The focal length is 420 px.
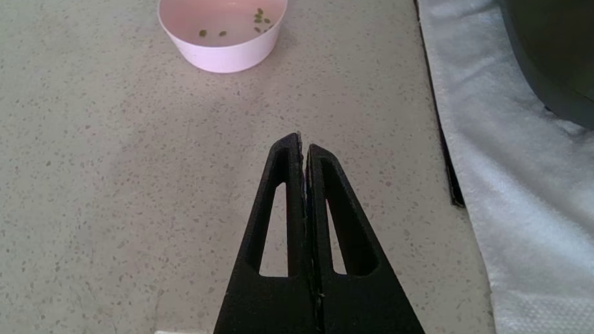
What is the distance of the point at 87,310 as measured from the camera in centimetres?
29.2

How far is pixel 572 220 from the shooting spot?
33.4 centimetres

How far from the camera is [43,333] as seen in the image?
0.283m

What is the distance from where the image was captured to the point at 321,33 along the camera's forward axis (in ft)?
1.473

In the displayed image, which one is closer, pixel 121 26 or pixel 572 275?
pixel 572 275

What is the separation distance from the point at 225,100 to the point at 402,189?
0.179 m

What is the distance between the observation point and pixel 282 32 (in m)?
0.447

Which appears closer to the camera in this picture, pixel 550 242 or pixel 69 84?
pixel 550 242

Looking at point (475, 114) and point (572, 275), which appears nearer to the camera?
point (572, 275)

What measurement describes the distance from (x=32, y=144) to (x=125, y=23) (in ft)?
0.553

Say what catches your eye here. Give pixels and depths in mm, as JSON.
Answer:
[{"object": "white cloth", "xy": [550, 202], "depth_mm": 344}]

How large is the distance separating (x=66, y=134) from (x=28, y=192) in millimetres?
62

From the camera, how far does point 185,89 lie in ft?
1.313

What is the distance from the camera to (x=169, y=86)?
402 millimetres

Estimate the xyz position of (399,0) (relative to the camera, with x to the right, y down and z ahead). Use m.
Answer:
(0.112, -0.184, 0.480)

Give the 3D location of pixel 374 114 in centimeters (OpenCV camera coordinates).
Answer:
(7.0, -4.8, 39.5)

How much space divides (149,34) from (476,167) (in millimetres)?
344

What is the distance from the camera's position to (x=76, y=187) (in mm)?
342
